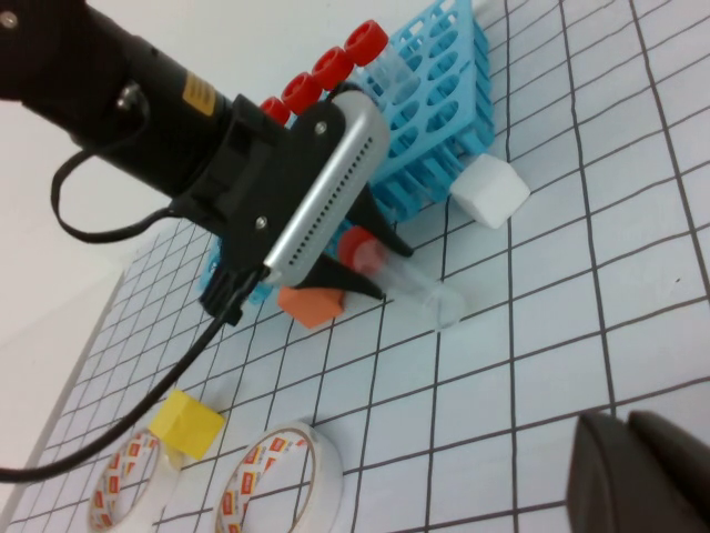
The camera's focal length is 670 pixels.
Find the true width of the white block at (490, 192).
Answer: Just about 4.0 centimeters.
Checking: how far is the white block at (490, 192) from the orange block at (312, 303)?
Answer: About 14.2 centimeters, straight-line.
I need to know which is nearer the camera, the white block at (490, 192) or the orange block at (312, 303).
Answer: The white block is nearer.
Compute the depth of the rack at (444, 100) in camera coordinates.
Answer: Maybe 43.7 centimeters.
